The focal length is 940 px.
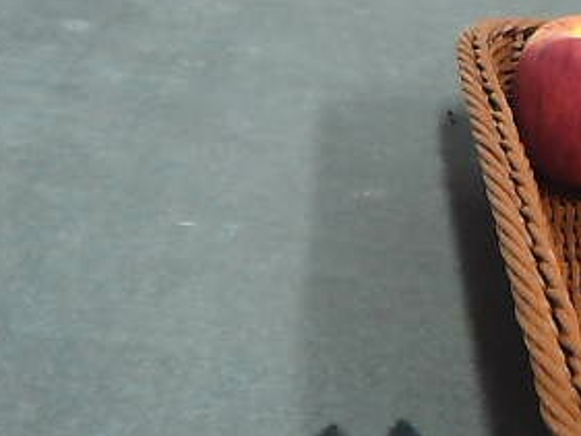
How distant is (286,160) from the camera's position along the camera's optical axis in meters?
0.417

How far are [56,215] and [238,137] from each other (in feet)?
0.326

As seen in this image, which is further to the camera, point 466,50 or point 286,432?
point 466,50

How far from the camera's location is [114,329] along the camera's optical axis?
31.4cm

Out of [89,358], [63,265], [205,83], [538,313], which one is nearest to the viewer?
[538,313]

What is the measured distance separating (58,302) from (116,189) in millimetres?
75

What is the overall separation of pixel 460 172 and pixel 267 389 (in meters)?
0.168

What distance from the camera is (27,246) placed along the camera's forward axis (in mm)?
349

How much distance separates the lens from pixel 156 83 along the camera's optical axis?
1.549 ft

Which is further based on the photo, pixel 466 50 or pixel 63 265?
pixel 466 50

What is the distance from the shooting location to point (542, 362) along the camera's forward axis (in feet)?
0.743

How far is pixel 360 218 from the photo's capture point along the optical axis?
0.382 metres

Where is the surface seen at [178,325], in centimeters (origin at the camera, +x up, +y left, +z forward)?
(-3.6, 3.7, 31.7)

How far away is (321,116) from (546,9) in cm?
24.7

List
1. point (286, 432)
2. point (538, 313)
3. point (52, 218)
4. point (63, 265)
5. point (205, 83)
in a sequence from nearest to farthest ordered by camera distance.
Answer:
point (538, 313) → point (286, 432) → point (63, 265) → point (52, 218) → point (205, 83)

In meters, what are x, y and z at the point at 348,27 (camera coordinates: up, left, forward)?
(0.114, -0.035, 0.559)

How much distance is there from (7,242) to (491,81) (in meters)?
0.192

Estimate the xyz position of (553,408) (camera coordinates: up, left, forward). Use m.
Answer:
(-0.044, -0.061, 0.213)

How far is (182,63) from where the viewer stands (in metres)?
0.497

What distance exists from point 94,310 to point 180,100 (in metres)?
0.164

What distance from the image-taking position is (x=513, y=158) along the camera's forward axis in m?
0.309

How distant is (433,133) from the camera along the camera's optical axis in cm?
45.2
